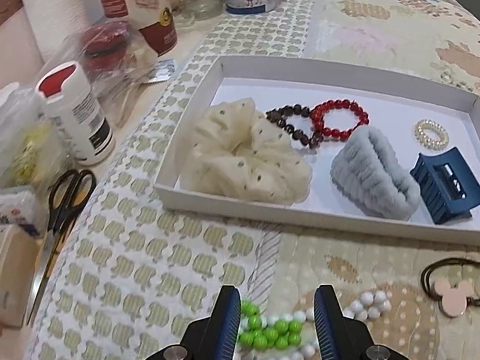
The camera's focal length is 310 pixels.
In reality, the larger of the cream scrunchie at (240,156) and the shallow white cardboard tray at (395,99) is the shallow white cardboard tray.
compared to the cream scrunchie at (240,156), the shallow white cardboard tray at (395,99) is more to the right in this shot.
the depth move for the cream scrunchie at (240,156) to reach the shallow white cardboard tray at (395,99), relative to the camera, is farther
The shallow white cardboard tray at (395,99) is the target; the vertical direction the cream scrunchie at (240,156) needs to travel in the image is up.
